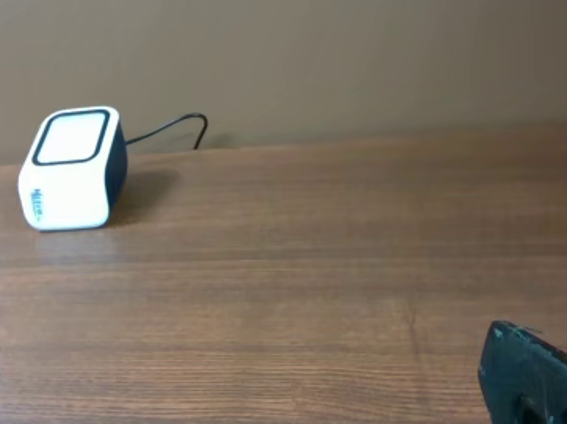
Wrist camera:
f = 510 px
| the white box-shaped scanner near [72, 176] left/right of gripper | Left |
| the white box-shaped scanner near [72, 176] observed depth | 48.8 cm |
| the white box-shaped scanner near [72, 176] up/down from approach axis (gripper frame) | Down by 14.7 cm |
